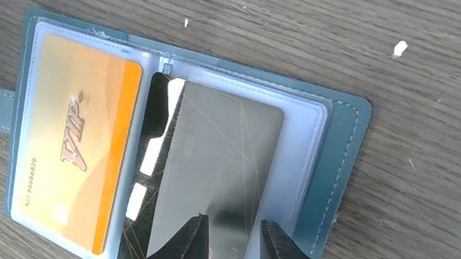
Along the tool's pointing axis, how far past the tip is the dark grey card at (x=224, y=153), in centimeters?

2.2 cm

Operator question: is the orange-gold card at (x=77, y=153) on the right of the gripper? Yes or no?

No

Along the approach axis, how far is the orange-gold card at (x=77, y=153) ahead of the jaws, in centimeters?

4.1 cm

